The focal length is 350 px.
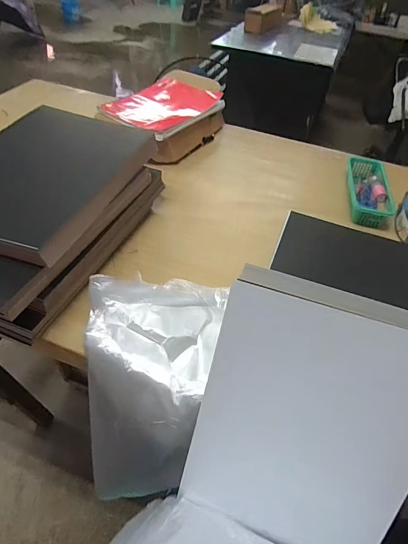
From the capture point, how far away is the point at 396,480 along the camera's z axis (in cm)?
40.0

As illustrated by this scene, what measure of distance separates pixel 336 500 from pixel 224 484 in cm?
14.6

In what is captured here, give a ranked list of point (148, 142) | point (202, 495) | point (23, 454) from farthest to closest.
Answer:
point (23, 454) → point (148, 142) → point (202, 495)

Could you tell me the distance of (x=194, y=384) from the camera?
18.76 inches

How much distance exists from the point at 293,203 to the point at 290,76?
1.996m

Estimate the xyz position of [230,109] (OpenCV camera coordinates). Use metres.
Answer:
(0.199, -1.227, 2.606)

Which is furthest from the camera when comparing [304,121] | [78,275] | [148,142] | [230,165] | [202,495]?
[304,121]

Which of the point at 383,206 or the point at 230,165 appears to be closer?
the point at 383,206

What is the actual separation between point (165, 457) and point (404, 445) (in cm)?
30.8

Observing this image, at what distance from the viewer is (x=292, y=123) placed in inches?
100.31

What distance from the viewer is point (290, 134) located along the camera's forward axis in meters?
2.589

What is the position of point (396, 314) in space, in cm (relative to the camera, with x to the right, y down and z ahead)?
(20.6, 4.6, 36.9)

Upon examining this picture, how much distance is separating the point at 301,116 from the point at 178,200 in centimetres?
209.2

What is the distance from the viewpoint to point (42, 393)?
1.383 meters

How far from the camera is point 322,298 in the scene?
1.234 ft

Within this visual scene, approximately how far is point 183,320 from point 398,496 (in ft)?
1.134

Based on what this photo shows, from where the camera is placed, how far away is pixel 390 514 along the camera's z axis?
0.409 metres

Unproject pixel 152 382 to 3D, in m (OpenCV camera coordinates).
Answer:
(-0.071, 0.151, 0.473)

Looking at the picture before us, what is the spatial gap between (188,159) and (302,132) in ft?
6.378

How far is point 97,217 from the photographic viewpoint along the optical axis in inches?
22.30

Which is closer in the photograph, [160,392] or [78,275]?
[160,392]

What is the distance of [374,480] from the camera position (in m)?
0.412

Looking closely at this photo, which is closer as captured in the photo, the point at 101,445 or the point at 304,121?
the point at 101,445
